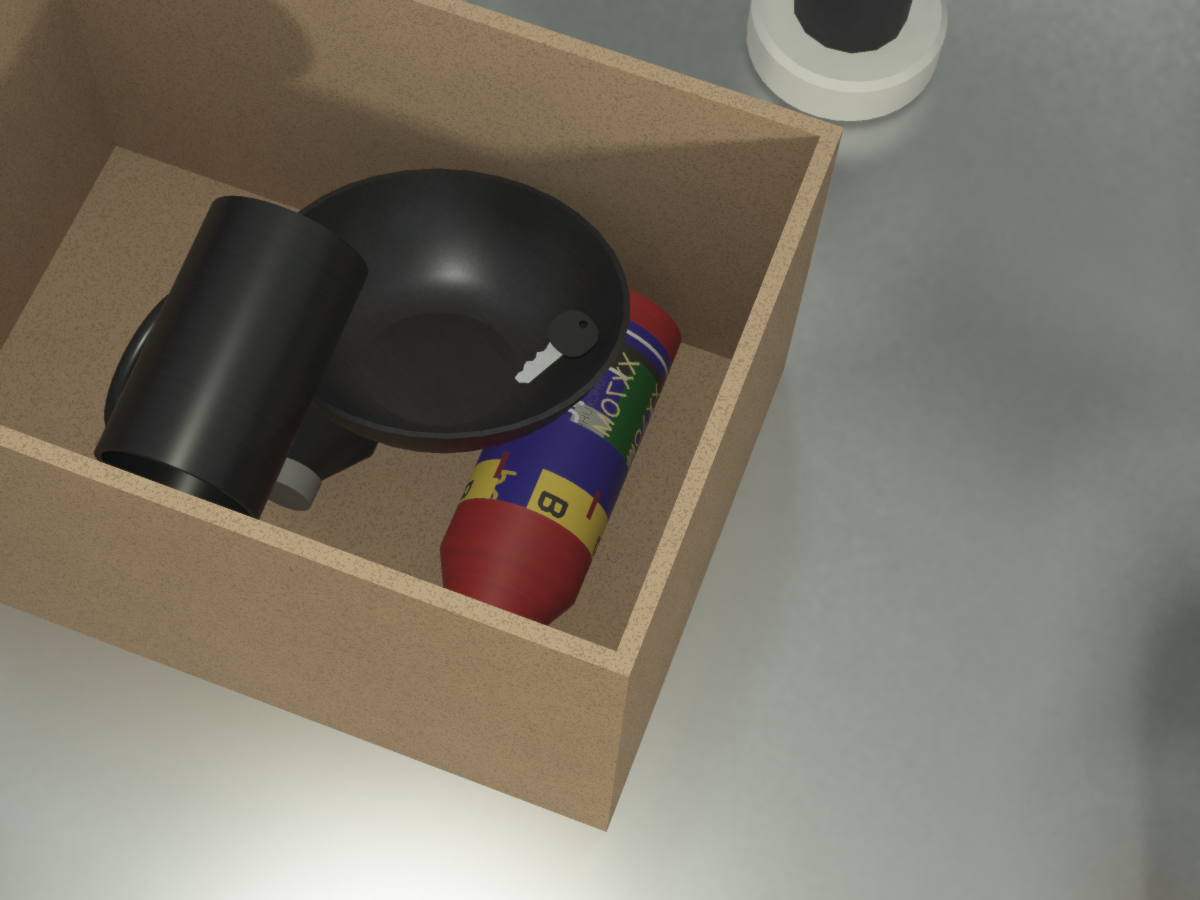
1. I'm checking: the key located at column 562, row 344 further than 400 mm from the camera? (Y/N)
Y
2. How much distance separates the camera from the mug located at column 232, row 355?
843 mm
3. In three-dimensional space, how far apart are the bowl located at column 463, row 308 and the key located at column 562, row 344?
70 mm
4. Is the separation between the bowl located at column 463, row 308 and the camera under 2000 mm? (Y/N)
Y
5. If I'm looking through this camera, how far away is the point at column 1153, row 765?
1020 mm
6. Is it the point at column 797, row 827 or the point at column 618, row 41 that's farther from the camera?
the point at column 618, row 41
7. At what distance from the camera does the point at column 944, row 42 appear?
1191 mm
8. How far back from the lens is the point at column 313, row 177?
1093 mm
